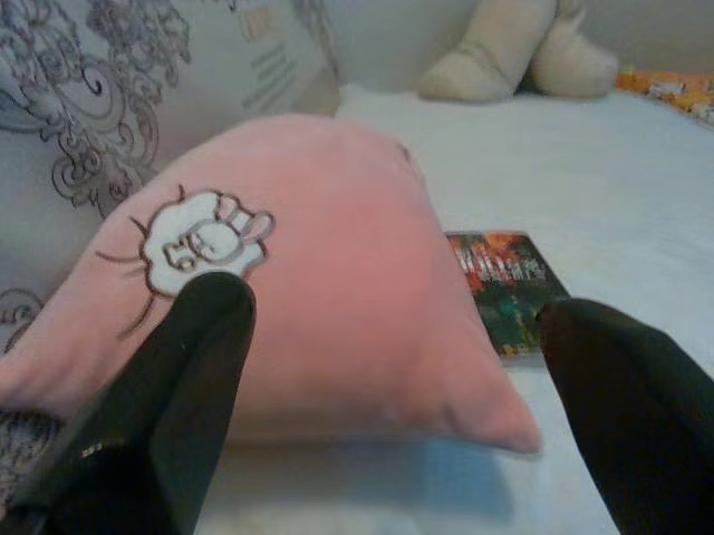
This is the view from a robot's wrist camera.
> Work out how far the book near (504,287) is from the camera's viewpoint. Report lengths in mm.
419 mm.
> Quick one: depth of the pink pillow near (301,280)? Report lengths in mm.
231 mm.
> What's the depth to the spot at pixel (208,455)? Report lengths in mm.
76 mm.
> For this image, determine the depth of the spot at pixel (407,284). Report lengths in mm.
246 mm.
